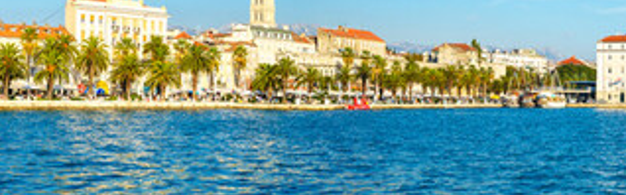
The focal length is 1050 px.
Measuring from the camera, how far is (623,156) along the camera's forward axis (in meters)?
42.1

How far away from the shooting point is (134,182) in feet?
87.7

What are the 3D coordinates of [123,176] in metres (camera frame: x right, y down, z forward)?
(-5.14, 2.13, 28.33)

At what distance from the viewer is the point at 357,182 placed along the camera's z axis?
92.2ft

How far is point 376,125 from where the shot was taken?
74536 millimetres

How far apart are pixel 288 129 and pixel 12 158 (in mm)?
31249

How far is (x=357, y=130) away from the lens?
6287 cm

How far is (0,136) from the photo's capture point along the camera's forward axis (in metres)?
46.5

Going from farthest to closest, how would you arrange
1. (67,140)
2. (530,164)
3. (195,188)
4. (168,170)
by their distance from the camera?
1. (67,140)
2. (530,164)
3. (168,170)
4. (195,188)

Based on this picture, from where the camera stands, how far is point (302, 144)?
4637cm

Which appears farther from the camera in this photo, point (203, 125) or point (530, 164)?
point (203, 125)

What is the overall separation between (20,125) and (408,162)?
101 feet

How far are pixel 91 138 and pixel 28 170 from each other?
1766 cm

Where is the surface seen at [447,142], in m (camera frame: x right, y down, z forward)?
(6.43, 2.15, 50.14)

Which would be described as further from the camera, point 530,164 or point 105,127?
point 105,127

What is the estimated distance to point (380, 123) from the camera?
261ft

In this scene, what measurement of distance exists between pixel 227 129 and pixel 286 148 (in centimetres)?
1836

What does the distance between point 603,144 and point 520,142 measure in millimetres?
4046

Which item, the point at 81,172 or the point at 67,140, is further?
the point at 67,140

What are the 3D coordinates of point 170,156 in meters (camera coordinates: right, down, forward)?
(-4.94, 2.04, 36.23)

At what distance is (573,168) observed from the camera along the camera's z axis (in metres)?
34.8

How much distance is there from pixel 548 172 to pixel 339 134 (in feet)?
81.1

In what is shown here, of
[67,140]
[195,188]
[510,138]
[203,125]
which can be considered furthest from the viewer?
[203,125]
